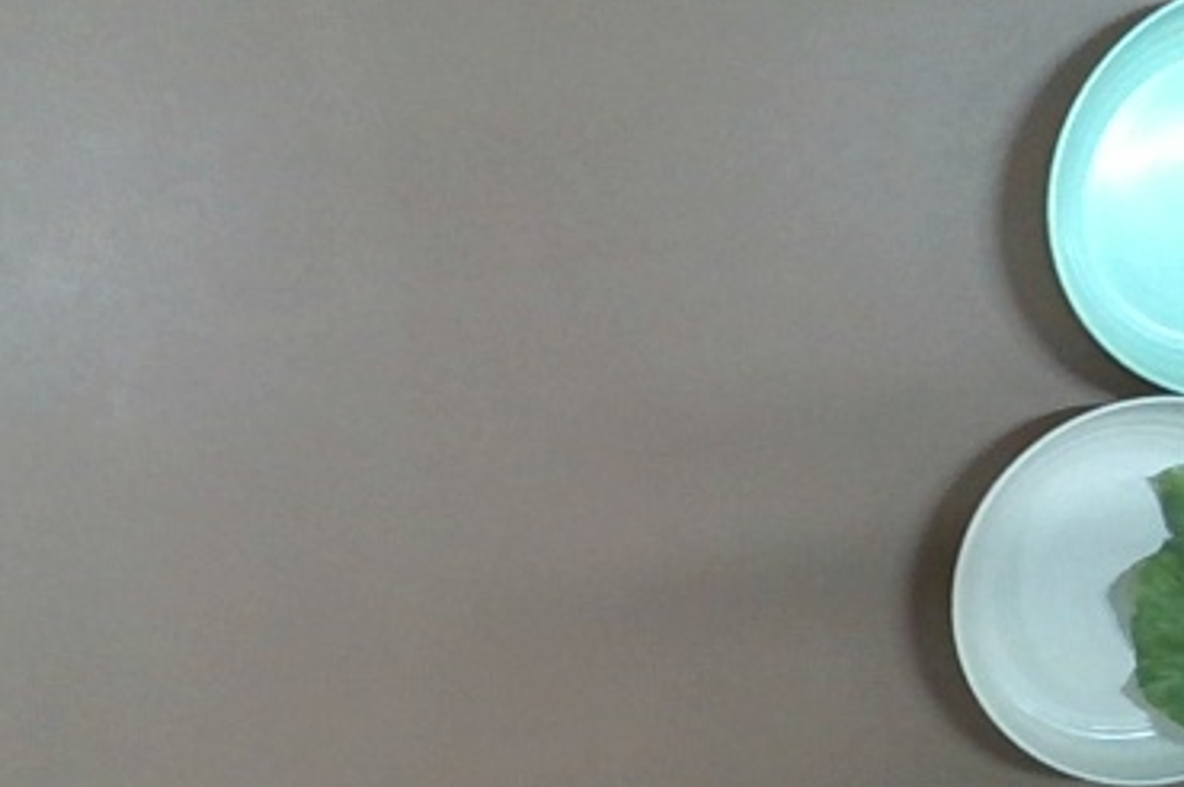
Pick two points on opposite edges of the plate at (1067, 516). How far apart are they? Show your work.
True span ≈ 19.6 cm
Edges: (1155, 398), (1155, 782)
Apparent span = 782 − 398 = 384 px
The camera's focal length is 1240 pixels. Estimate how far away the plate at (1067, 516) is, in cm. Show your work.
Distance from the camera = focal length × true span ÷ apparent span = 1240 × 19.6 ÷ 384 = 63.3 cm
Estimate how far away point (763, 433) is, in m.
0.626
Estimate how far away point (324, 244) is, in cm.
61.5
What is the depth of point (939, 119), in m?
0.603
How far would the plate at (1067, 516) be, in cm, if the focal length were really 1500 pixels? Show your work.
Distance from the camera = focal length × true span ÷ apparent span = 1500 × 19.6 ÷ 384 = 76.6 cm
